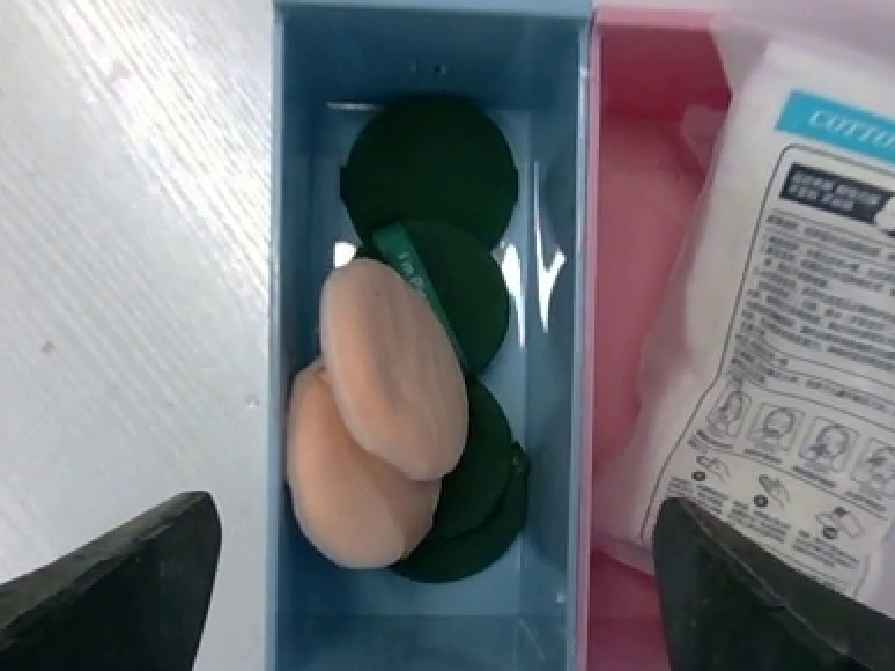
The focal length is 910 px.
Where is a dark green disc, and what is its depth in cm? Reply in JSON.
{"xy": [442, 558], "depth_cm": 27.4}
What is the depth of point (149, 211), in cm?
27.6
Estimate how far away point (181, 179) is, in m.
0.28
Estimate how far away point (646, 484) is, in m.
0.23
